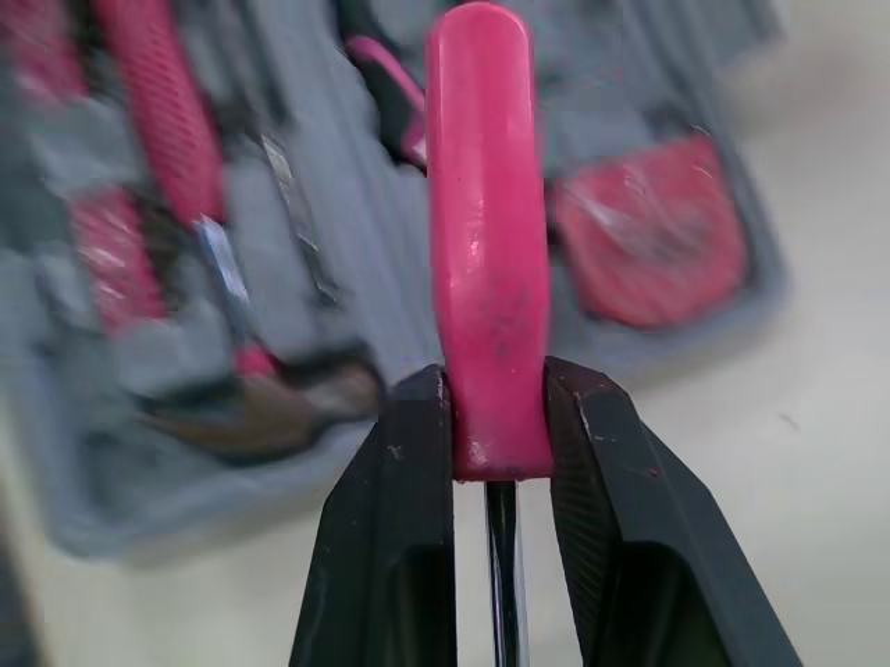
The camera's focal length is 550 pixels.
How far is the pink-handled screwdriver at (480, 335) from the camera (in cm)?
9.2
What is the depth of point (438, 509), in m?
0.062
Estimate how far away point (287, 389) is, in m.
0.176
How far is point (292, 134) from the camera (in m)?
0.183
